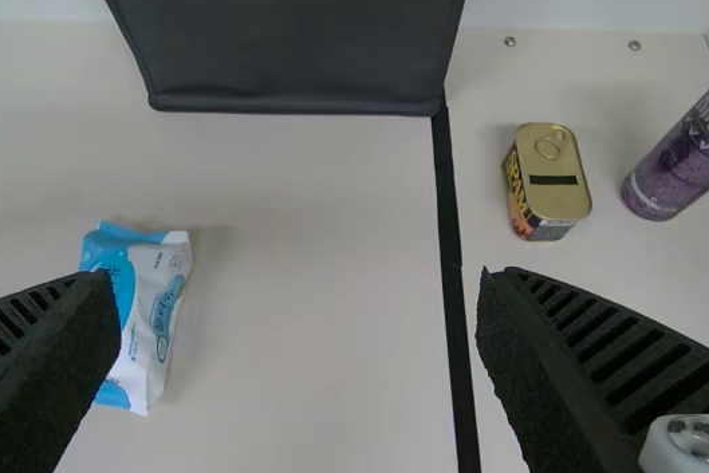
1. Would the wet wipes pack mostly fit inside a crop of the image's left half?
Yes
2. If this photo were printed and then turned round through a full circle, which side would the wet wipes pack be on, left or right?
Left
